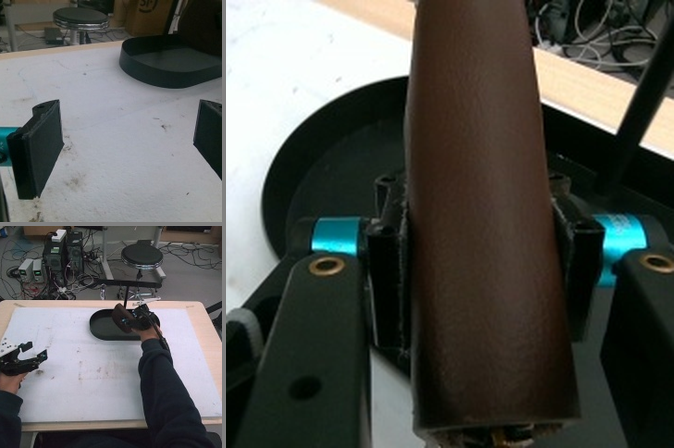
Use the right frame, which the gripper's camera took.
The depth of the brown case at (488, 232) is 8.4cm.
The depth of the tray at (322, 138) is 23.4cm.
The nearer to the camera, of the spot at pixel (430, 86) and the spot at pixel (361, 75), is the spot at pixel (430, 86).
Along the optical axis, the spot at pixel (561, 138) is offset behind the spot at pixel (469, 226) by 14.3cm.
